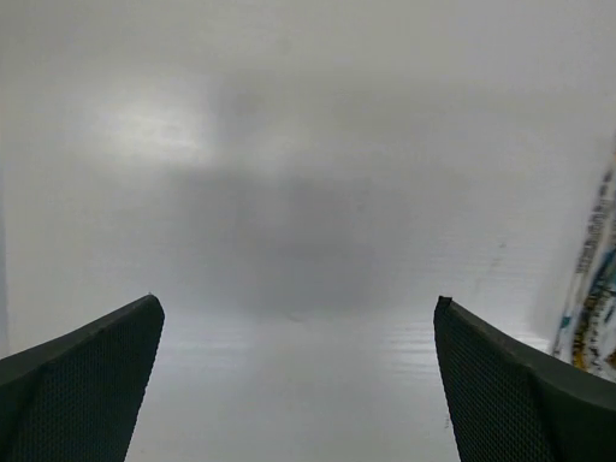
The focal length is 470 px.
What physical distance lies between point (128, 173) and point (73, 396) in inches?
8.28

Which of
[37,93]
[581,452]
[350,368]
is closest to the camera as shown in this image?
[581,452]

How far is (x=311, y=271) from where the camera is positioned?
0.312 metres

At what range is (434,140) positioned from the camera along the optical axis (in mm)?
306

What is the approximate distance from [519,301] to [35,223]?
324mm

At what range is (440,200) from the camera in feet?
1.032

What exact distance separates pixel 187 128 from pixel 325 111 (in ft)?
0.274

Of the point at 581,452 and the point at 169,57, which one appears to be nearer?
the point at 581,452

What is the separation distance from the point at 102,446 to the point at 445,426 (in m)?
0.302

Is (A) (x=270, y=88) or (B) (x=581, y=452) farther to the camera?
(A) (x=270, y=88)

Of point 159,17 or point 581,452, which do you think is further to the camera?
point 159,17

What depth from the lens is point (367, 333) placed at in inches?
12.82

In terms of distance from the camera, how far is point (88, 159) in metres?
0.281

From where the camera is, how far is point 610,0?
12.01 inches

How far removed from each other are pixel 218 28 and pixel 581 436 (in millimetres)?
272

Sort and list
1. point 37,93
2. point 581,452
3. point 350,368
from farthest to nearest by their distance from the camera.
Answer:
point 350,368 > point 37,93 > point 581,452

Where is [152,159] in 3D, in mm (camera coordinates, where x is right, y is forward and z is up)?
(-93, 285, 42)

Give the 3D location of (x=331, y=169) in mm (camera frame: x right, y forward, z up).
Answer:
(14, 301, 38)

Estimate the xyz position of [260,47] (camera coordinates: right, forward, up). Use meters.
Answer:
(-0.028, 0.282, 0.107)

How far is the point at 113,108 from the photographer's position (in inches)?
10.92

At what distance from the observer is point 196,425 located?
1.055 ft

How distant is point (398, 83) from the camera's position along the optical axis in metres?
0.297

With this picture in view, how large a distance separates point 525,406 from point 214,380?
0.265 metres
